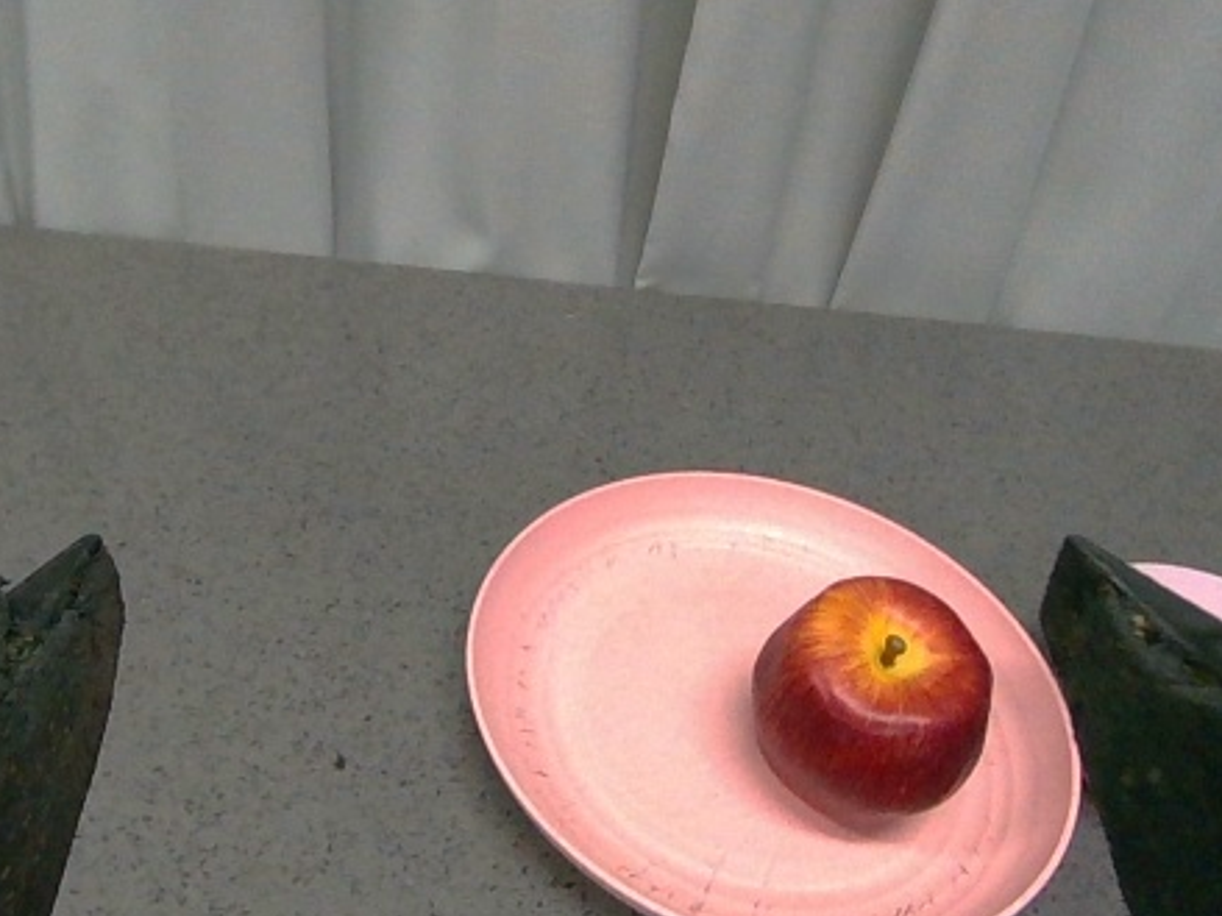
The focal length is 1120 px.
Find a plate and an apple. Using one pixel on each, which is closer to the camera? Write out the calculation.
Plate: at (622, 619), depth: about 47.6 cm
Apple: at (869, 686), depth: about 36.5 cm
Depths: 36.5 < 47.6
Closer: apple
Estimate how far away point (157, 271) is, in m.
0.724
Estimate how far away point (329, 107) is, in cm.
70.0
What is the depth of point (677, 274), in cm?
72.0
